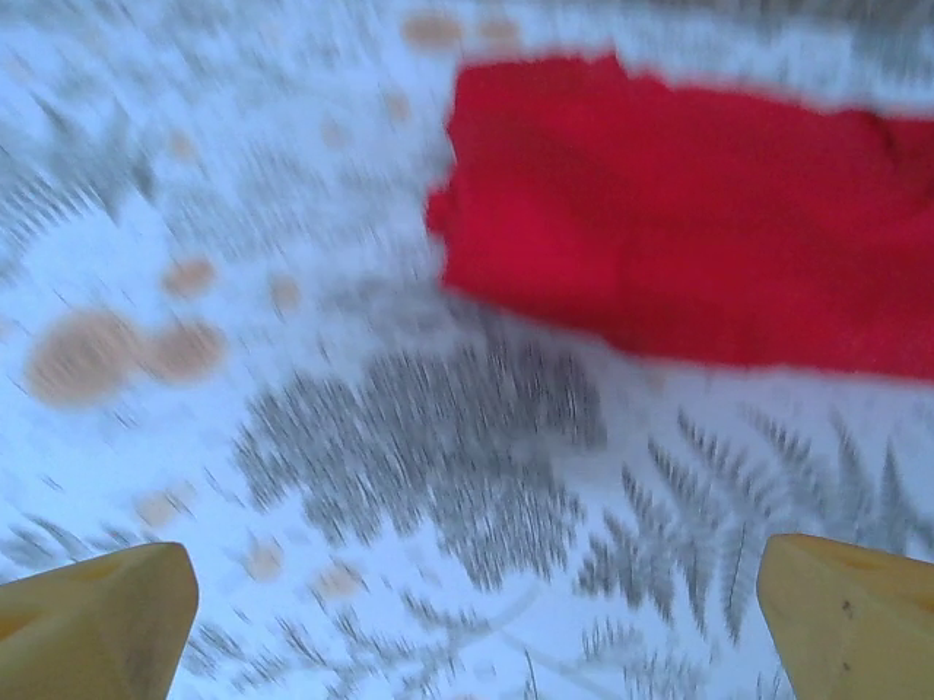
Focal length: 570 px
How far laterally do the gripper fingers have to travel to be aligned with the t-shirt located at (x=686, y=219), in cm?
9.2 cm to the right

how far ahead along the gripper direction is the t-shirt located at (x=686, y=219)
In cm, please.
around 17.2 cm

